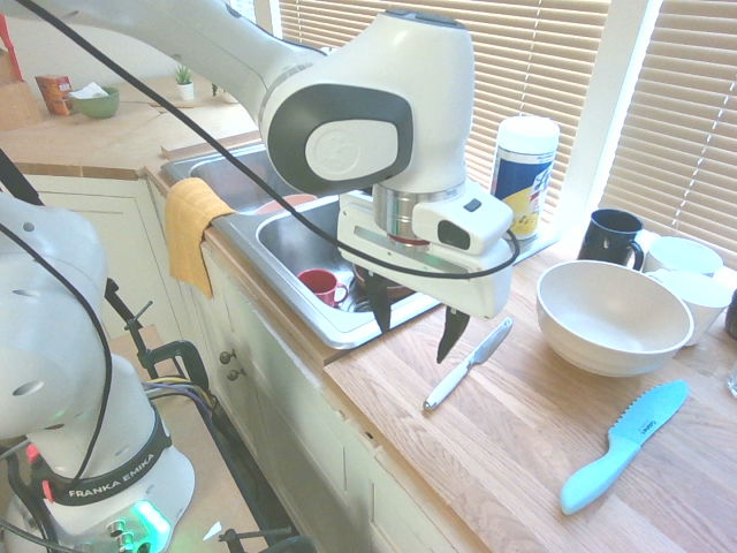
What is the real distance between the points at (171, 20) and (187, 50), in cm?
2.4
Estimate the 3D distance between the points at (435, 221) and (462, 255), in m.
0.04
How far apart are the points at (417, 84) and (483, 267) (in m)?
0.16
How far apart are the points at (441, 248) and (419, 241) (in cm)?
2.7
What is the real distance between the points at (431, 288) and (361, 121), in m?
0.20
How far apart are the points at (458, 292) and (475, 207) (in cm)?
8.5
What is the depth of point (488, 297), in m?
0.41
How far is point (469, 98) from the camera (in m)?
0.36
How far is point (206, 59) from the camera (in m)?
0.38
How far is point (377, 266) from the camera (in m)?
0.50
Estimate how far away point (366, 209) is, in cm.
47.3
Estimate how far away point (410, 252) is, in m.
0.46
